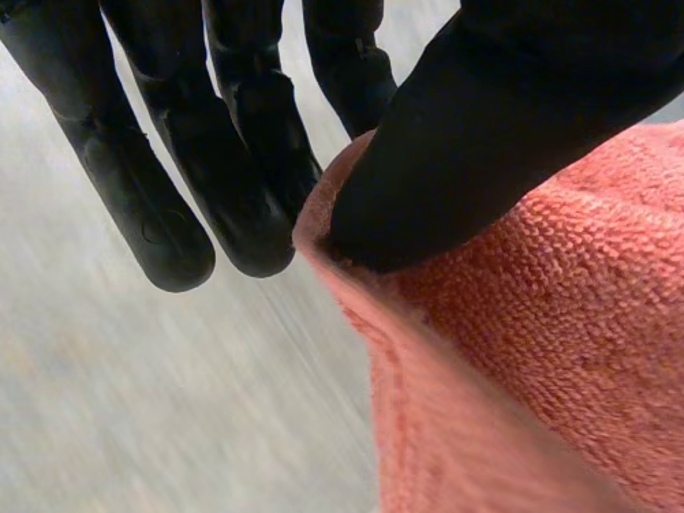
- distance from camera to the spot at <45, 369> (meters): 0.61
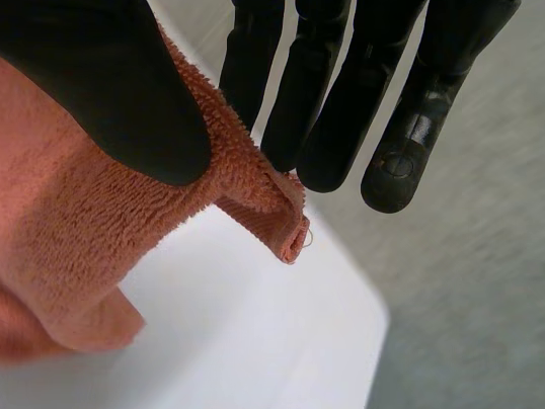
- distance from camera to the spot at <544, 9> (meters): 0.56
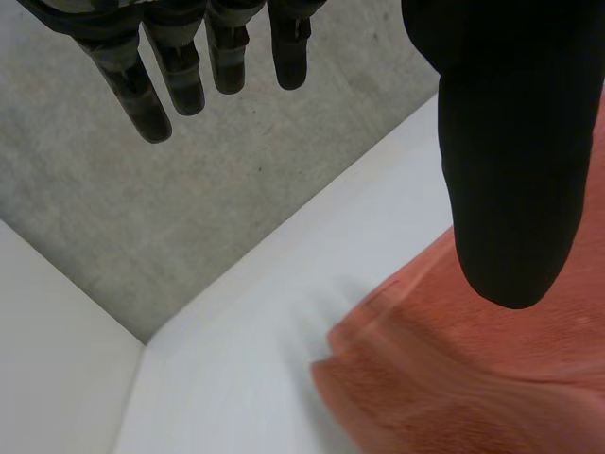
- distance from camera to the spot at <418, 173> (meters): 0.40
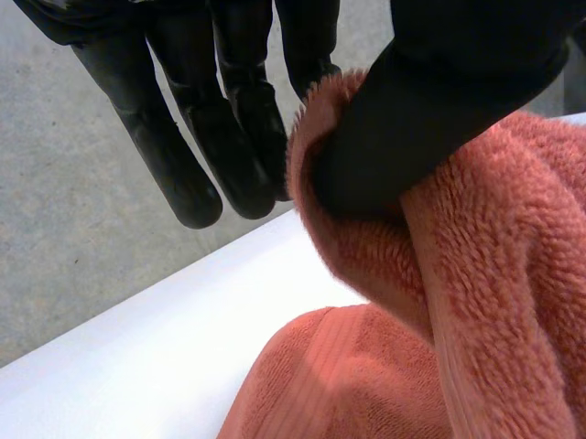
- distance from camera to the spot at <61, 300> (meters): 0.59
